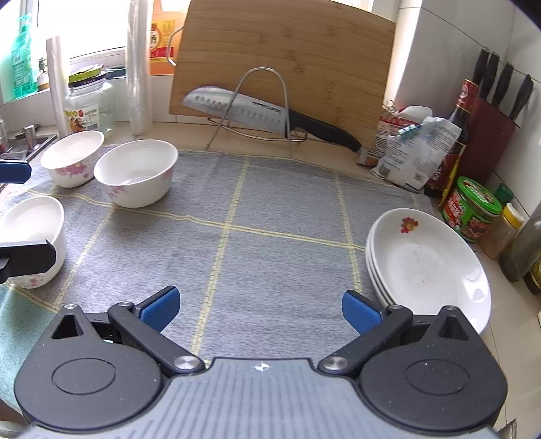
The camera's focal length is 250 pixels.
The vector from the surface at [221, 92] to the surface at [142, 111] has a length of 17.1 centimeters.
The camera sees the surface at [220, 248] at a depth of 26.4 centimeters.
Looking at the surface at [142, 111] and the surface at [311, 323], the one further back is the surface at [142, 111].
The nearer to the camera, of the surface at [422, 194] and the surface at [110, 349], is the surface at [110, 349].
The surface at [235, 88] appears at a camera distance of 35.0 centimeters.
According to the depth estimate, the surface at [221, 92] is 34.8 centimeters from the camera.
